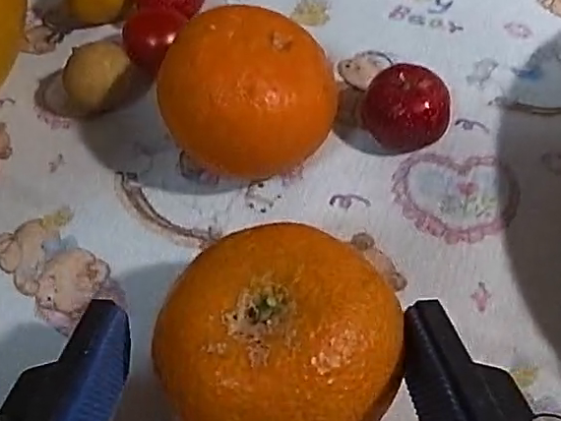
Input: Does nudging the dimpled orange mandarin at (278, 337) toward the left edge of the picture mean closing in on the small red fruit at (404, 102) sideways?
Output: no
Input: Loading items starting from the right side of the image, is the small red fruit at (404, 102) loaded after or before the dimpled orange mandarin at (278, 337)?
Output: before
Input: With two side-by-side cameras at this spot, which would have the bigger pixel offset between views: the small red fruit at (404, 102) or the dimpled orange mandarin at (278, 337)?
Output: the dimpled orange mandarin
